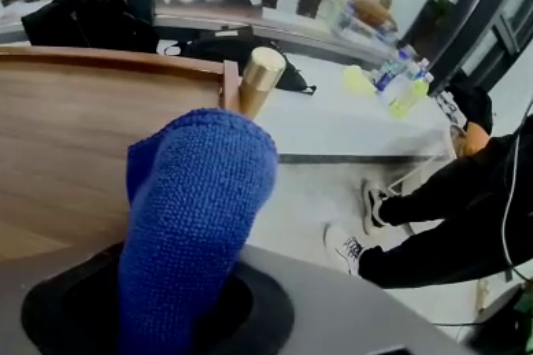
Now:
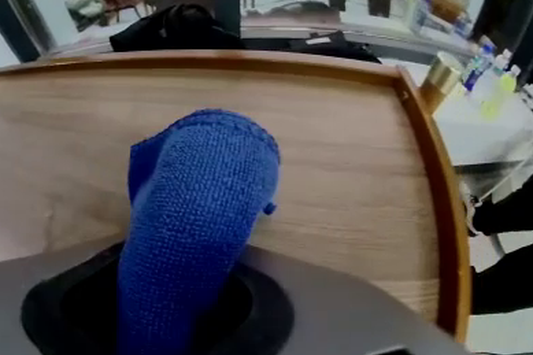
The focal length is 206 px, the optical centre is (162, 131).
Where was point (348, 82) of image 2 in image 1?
[165, 78]
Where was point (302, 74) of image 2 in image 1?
[123, 70]
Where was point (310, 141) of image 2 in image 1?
[99, 131]
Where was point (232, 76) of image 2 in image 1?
[64, 71]
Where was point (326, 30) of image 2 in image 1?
[239, 24]
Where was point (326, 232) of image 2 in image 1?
[85, 208]
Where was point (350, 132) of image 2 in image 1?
[141, 124]
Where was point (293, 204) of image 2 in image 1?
[66, 183]
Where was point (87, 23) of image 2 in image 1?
out of view
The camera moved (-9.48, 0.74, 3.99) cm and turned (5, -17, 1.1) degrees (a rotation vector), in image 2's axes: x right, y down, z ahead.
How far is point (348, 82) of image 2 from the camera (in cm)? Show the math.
Match in image 1: (165, 78)
Lens distortion: too large to triangulate
Estimated depth ≈ 13.0 cm
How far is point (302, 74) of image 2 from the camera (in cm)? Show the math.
Match in image 1: (123, 70)
Lens distortion: too large to triangulate
Estimated depth ≈ 14.7 cm
